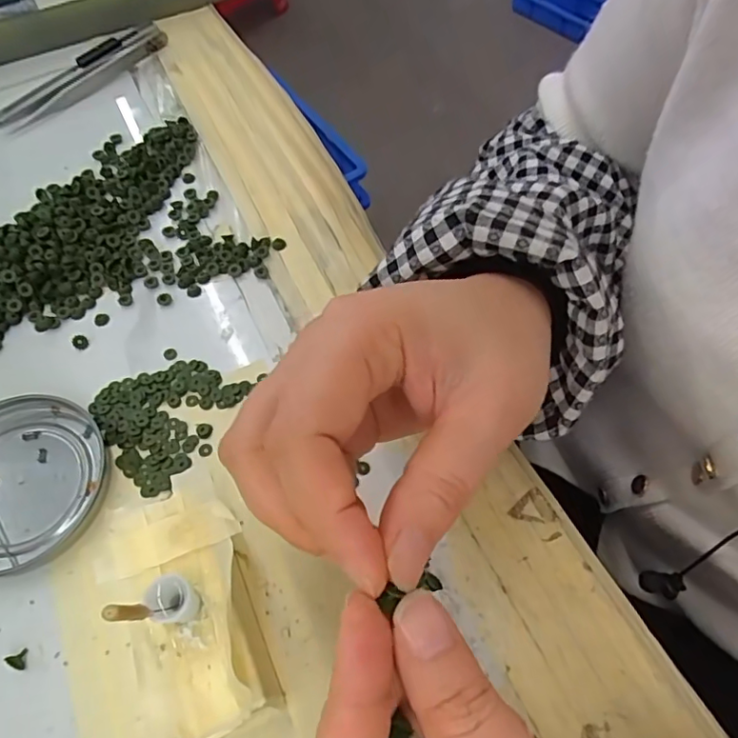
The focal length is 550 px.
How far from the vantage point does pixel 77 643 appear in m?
0.201

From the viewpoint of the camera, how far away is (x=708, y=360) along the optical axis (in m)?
0.208

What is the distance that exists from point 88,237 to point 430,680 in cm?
27.8

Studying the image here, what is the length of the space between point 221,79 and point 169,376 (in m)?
0.221

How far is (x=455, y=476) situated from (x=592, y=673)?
0.107 m

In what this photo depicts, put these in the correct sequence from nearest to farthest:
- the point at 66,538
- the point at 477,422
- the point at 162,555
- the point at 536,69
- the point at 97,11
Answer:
the point at 477,422, the point at 162,555, the point at 66,538, the point at 97,11, the point at 536,69

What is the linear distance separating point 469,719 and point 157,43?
1.454 ft

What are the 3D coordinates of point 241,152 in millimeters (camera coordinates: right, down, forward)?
(-74, -124, 332)

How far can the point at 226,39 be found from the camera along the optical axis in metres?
0.405

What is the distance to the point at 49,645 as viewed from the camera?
7.92 inches

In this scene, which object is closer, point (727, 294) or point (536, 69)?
point (727, 294)

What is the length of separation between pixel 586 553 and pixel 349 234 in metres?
0.194

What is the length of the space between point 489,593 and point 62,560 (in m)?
0.172

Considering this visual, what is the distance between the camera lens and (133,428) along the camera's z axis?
24.6cm

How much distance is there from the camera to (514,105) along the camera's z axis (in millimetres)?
1863

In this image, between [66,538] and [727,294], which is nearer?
[727,294]

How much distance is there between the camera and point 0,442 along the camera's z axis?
0.247 metres

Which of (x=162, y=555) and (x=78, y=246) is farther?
(x=78, y=246)

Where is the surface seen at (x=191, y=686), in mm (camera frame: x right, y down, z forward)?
(-55, 99, 163)

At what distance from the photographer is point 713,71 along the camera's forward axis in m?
0.200

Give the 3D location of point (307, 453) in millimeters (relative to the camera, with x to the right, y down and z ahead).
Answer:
(-15, 21, 131)

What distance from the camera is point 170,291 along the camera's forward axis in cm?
29.0

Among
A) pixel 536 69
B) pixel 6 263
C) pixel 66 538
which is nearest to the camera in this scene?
pixel 66 538
